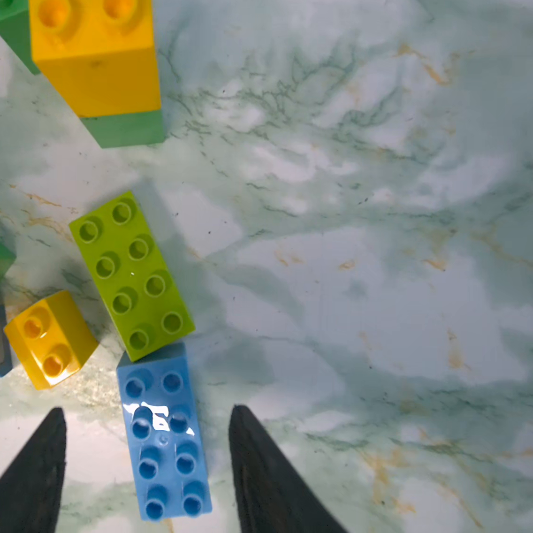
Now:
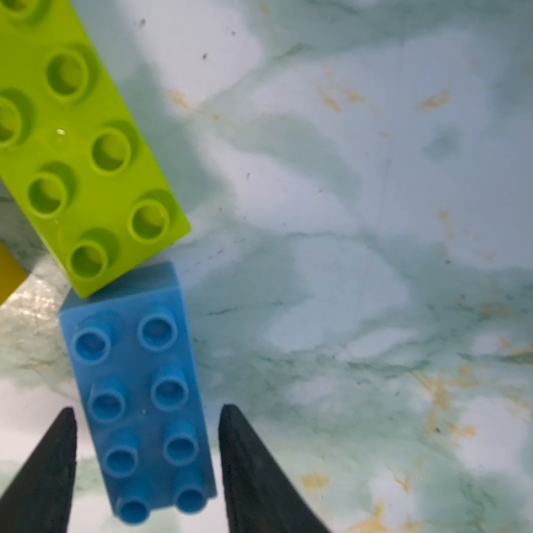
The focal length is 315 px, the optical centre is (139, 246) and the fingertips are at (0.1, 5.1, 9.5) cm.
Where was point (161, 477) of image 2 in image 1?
[172, 486]
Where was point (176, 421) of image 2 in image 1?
[183, 445]
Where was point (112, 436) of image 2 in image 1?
[142, 452]
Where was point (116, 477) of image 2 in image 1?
[144, 482]
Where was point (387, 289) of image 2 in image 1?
[329, 381]
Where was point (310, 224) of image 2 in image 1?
[273, 332]
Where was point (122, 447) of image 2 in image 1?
[148, 460]
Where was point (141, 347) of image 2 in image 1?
[162, 392]
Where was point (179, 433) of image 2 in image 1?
[185, 454]
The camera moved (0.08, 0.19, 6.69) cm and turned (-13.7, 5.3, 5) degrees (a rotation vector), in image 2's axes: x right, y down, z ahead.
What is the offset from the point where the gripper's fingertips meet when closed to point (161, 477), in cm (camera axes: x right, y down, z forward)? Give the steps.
Match in image 1: (172, 486)
Lens distortion: small
With the camera's turn undone = (172, 486) rotated by (13.7, -5.3, -5) degrees = (155, 381)
Disparity in y = 381 - 477 = -96 px
Pixels from centre = 381 - 246 = 135 px
Depth = (focal length × move down - pixels from centre × move ahead) / disparity = (315 × 0.19 - 135 × 6.69) / (-96) = (59.85 - 903.15) / (-96) = -843.3 / (-96) = 8.8 cm
Right of the camera ≈ 0.6 cm
Down from the camera ≈ 6.0 cm
Offset = (right, down, depth) - fingertips = (0.6, 6.0, 8.8) - (0.1, 5.1, 9.5) = (0.5, 0.9, -0.7) cm
Between the fingers? yes
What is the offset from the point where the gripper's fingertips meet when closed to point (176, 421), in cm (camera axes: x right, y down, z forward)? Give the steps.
Match in image 1: (183, 445)
Lens distortion: small, but non-square pixels can throw off triangulation
Depth ≈ 8.1 cm
Right of the camera ≈ 0.9 cm
Down from the camera ≈ 4.2 cm
Offset = (right, down, depth) - fingertips = (0.9, 4.2, 8.1) - (0.1, 5.1, 9.5) = (0.8, -0.9, -1.4) cm
Between the fingers? maybe
